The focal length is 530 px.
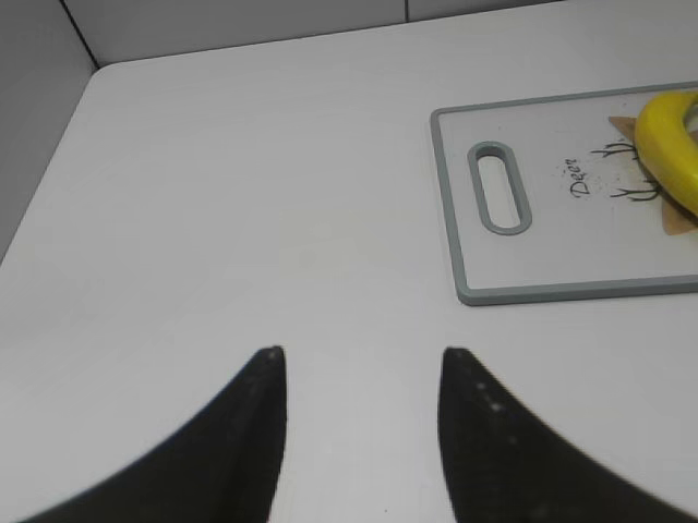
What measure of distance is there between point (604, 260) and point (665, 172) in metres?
0.089

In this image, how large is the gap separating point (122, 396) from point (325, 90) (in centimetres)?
36.9

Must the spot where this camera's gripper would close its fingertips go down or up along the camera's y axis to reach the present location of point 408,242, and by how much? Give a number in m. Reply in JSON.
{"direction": "up", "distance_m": 0.035}

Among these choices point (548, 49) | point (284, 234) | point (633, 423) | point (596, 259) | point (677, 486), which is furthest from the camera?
point (548, 49)

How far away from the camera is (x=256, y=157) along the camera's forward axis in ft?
1.742

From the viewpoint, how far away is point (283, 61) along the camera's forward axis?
0.635 meters

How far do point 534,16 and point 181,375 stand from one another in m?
0.546

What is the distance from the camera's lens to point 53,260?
0.475 meters

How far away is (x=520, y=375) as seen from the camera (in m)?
0.356

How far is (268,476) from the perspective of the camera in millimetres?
101

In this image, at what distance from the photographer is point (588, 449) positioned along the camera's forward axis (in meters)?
0.322

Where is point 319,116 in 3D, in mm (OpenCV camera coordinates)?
(-35, -136, 561)

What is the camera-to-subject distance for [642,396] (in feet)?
1.109

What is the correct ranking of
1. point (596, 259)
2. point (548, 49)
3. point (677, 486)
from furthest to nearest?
point (548, 49) → point (596, 259) → point (677, 486)

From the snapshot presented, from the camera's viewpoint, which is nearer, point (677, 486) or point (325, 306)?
point (677, 486)

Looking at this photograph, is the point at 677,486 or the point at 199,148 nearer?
the point at 677,486

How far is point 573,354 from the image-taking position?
36.1 centimetres

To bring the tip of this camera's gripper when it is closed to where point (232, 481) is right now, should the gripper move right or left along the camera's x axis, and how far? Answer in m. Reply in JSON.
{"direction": "left", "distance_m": 0.019}

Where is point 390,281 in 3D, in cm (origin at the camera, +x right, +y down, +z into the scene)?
(3.0, 2.8, 41.7)

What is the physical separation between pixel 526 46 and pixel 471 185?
0.227 meters

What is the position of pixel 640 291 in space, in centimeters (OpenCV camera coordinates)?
(20.5, 3.2, 38.4)

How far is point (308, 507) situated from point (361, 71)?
0.453 m

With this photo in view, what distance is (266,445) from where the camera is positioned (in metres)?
0.099

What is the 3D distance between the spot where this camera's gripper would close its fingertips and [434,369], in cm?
25.7

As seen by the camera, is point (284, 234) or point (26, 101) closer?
point (284, 234)

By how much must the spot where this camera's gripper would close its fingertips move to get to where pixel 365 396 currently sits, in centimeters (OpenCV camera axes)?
(0.7, 6.8, 24.0)

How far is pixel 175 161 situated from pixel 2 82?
0.168 metres
